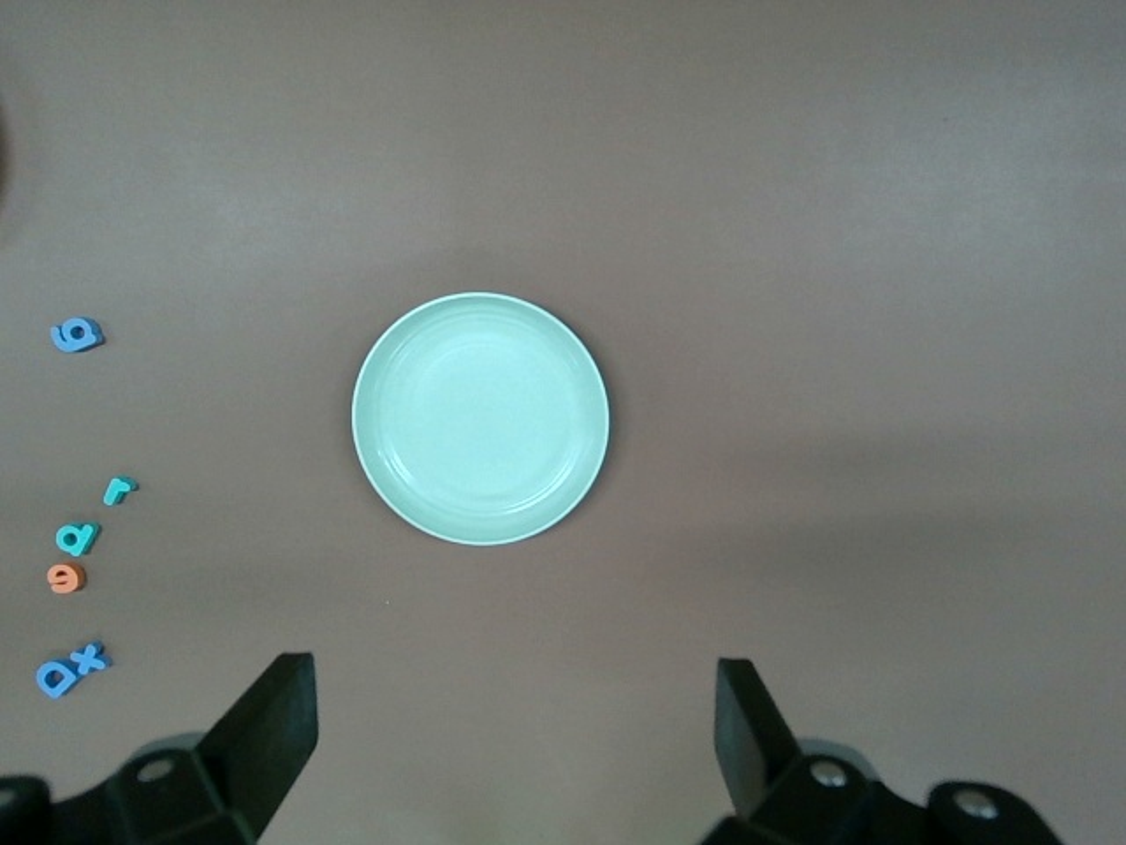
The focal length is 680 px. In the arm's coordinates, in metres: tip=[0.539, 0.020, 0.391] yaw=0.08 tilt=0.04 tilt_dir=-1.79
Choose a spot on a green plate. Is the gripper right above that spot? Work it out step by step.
Green plate: at (481, 418)
Going straight down, the gripper lands at: (554, 427)
Gap right in the image ≈ -0.058 m
Gap up in the image ≈ 0.009 m
Image right, in the arm's axes = (cos(yaw), sin(yaw)) = (cos(0.08), sin(0.08)) = (0.997, 0.080)
Image up, in the arm's axes = (-sin(yaw), cos(yaw)) = (-0.080, 0.997)
Move = gap right · image right + gap up · image up = -0.058 · (0.997, 0.080) + 0.009 · (-0.080, 0.997) = (-0.059, 0.004) m
Goal = tip + move = (0.539, 0.020) + (-0.059, 0.004) = (0.480, 0.024) m
Distance to move = √((-0.059)² + 0.004²) = 0.059 m
Lined up (within 0.02 m)? 0.059 ≥ 0.02, so no
